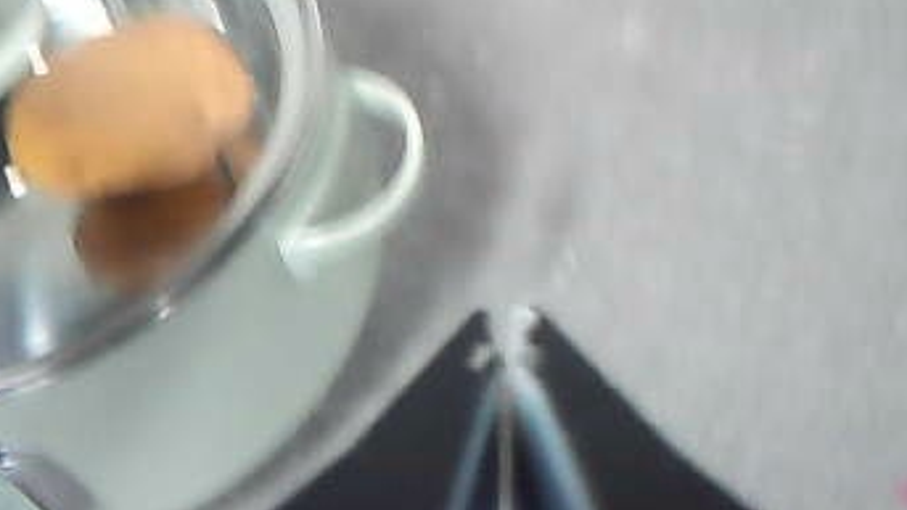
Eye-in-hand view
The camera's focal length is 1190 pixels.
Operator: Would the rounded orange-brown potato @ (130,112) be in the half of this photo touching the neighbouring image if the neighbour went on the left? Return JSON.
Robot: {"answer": "yes"}
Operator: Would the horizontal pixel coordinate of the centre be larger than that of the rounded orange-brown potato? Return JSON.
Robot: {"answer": "yes"}
